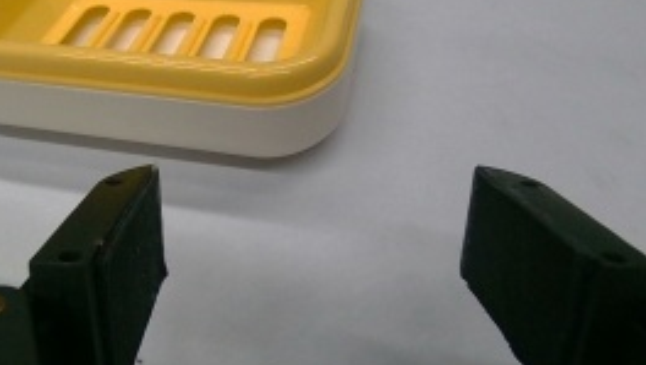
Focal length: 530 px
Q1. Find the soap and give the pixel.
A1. Not in this picture

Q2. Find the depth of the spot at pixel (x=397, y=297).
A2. 133 millimetres

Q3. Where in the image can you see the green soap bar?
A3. Not in view

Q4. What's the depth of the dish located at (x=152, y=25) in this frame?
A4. 189 millimetres

